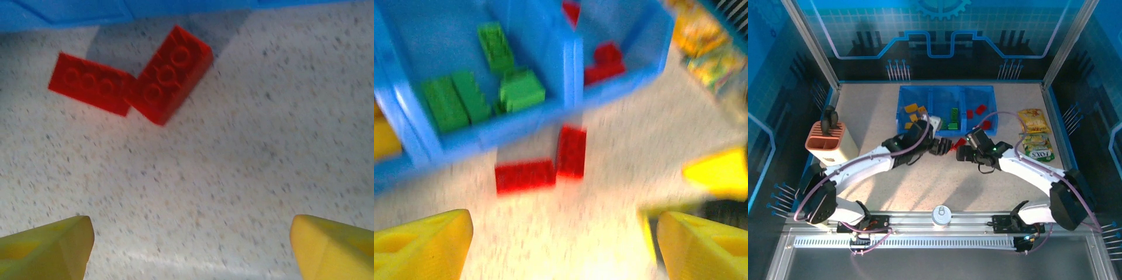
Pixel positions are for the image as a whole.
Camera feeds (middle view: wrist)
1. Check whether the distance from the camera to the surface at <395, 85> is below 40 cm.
yep
